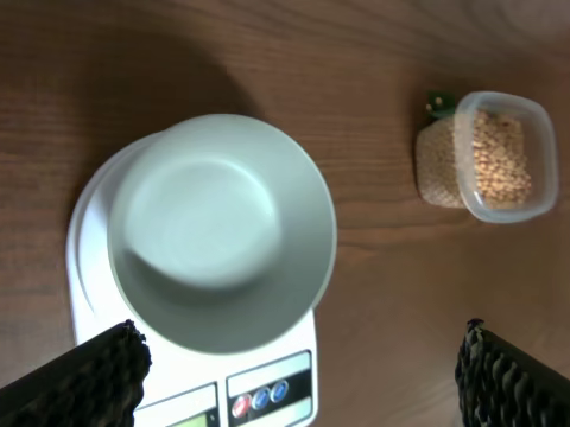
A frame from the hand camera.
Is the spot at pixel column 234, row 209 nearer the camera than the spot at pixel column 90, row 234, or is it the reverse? Looks like the spot at pixel column 90, row 234.
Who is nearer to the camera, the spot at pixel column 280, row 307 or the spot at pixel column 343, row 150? Pretty sure it's the spot at pixel column 280, row 307.
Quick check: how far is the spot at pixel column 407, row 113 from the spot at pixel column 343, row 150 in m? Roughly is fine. The distance is about 0.10 meters.
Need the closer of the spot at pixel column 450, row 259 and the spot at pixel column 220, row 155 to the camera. The spot at pixel column 220, row 155 is nearer the lens.
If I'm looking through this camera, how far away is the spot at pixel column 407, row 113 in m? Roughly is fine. Its depth is about 0.38 meters.
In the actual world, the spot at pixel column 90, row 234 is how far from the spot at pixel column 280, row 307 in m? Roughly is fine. Best guess: 0.11 meters.
